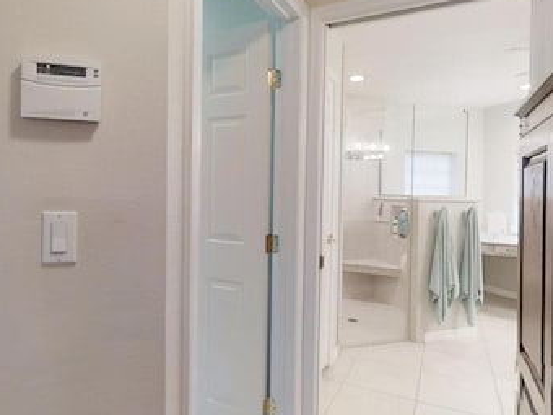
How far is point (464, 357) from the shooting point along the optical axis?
359 centimetres

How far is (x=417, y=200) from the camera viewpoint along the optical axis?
399cm

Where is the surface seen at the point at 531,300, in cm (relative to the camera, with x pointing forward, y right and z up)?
(109, 60, -22)

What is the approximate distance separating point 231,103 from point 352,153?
10.3 ft

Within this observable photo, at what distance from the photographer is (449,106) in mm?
5564

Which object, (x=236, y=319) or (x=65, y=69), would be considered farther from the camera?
(x=236, y=319)

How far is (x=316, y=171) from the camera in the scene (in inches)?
79.6

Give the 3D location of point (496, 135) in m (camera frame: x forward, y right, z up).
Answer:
(5.54, 2.70, 0.90)

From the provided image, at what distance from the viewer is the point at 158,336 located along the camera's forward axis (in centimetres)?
108

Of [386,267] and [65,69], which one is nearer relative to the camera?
[65,69]

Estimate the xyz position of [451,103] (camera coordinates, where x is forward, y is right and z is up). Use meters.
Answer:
(5.42, 2.12, 1.29)

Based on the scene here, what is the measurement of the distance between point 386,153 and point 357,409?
3359 mm

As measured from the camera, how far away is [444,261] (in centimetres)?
394

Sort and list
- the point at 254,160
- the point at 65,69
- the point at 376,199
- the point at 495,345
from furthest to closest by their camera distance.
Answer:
the point at 376,199
the point at 495,345
the point at 254,160
the point at 65,69

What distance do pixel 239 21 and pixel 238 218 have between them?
3.08 feet

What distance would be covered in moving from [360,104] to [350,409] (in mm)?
3552

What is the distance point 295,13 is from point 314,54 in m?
0.20

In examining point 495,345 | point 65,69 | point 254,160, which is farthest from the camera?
point 495,345

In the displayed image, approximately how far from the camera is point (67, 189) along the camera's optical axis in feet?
3.12

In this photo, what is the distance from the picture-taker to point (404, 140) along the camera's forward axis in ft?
18.1

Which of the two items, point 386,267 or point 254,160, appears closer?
point 254,160

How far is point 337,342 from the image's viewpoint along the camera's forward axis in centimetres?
350

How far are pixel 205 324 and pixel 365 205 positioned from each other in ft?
10.1
